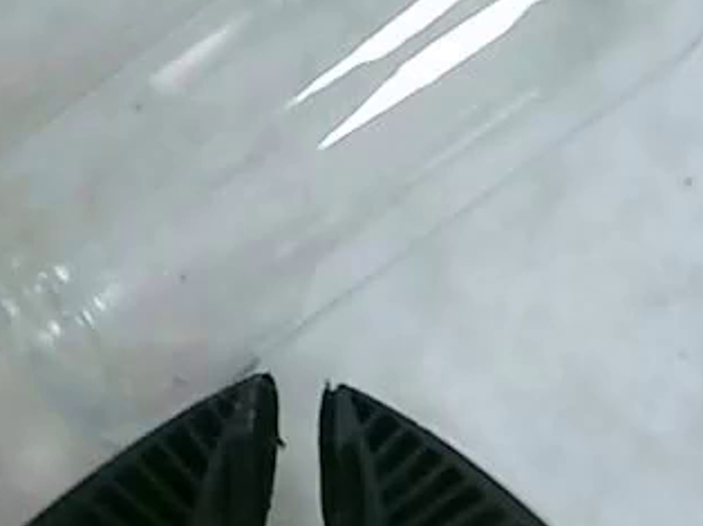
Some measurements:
So how far away from us is the spot at pixel (x=296, y=137) in this picture? [m] Roughly is fine. Return JSON.
Answer: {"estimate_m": 0.15}
So how far away from us is the spot at pixel (x=126, y=500) in this picture? [m] Roughly is fine. Return JSON.
Answer: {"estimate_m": 0.11}
So how far away from us is the spot at pixel (x=195, y=5) in this picture? [m] Roughly is fine. Return JSON.
Answer: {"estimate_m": 0.15}
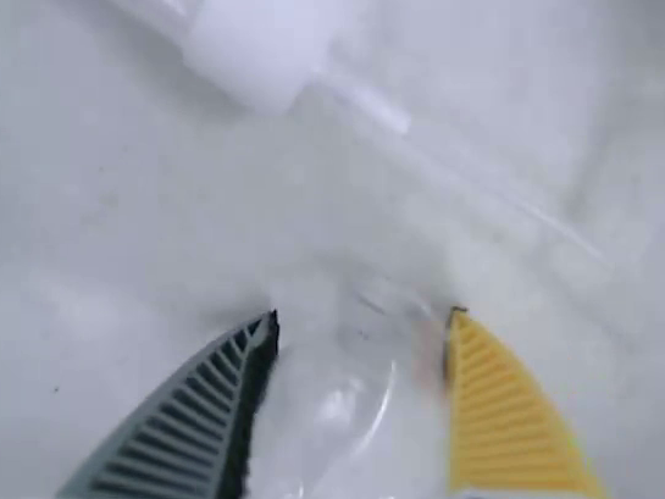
So how far away from us is the spot at pixel (x=605, y=101) in this picture? [m] Roughly is fine. Return JSON.
Answer: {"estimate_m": 0.12}
So how far away from us is the spot at pixel (x=620, y=305) in this picture? [m] Roughly is fine. Return JSON.
Answer: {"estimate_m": 0.14}
So how far away from us is the spot at pixel (x=250, y=160) in this picture? [m] Roughly is fine. Return JSON.
Answer: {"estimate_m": 0.12}
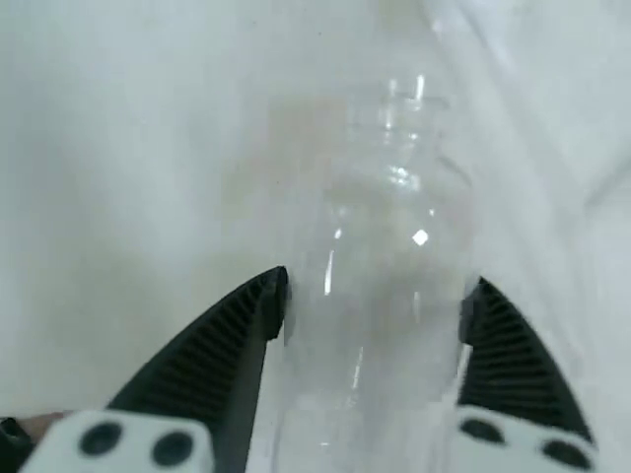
So how far away from us is the spot at pixel (x=206, y=22) in this picture? [m] Roughly is fine. Return JSON.
Answer: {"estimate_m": 0.16}
So how far away from us is the spot at pixel (x=102, y=216) in this picture? [m] Roughly is fine. Return JSON.
Answer: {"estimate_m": 0.17}
So how far away from us is the spot at pixel (x=95, y=135) in this picture? [m] Roughly is fine. Return JSON.
Answer: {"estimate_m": 0.17}
